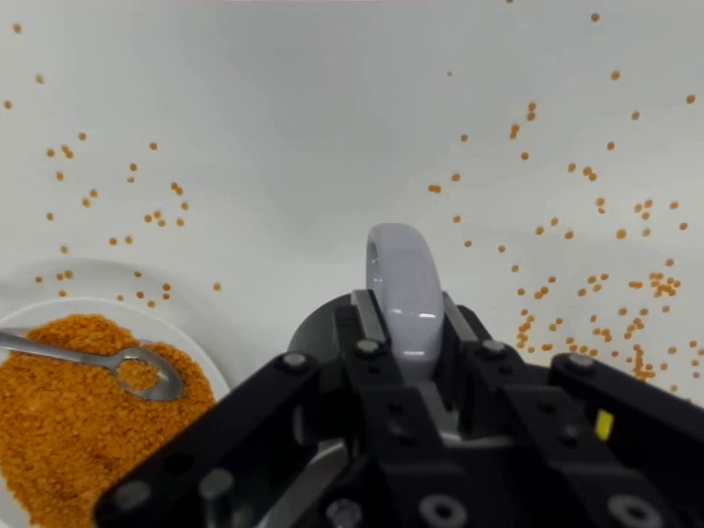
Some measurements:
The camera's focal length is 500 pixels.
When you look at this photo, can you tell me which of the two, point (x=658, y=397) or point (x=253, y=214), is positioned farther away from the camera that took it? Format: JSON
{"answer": "point (x=253, y=214)"}
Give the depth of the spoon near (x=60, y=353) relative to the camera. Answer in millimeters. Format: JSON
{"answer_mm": 296}
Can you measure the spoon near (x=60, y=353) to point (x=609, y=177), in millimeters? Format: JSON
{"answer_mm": 349}
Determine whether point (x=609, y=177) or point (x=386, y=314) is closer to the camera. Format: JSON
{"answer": "point (x=386, y=314)"}
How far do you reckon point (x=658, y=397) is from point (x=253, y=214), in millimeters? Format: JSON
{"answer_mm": 233}
